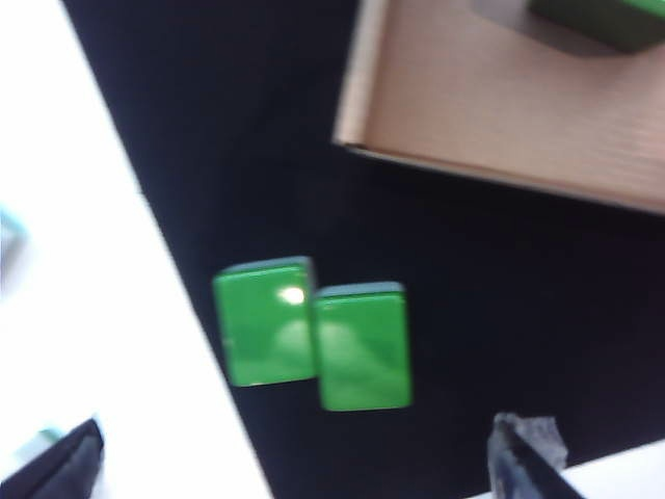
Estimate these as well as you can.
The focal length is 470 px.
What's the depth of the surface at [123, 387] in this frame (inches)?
8.3

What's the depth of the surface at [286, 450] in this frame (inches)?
8.2

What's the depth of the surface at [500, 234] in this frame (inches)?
7.2

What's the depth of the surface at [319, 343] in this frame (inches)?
6.8

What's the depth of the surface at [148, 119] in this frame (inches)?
7.5

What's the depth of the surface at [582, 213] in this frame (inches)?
7.0

